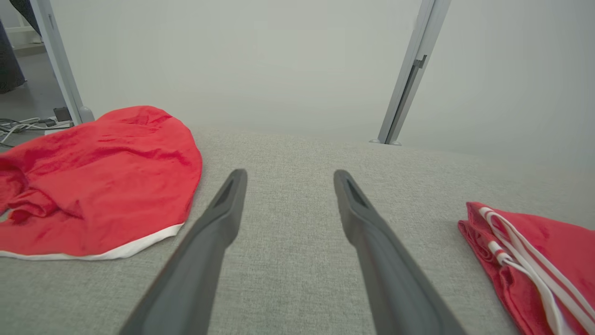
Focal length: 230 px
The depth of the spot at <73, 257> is 18 centimetres.
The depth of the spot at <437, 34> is 56 centimetres.
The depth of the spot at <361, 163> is 35 centimetres.
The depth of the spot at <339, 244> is 22 centimetres.
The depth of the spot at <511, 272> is 18 centimetres.
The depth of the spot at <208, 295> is 6 centimetres.
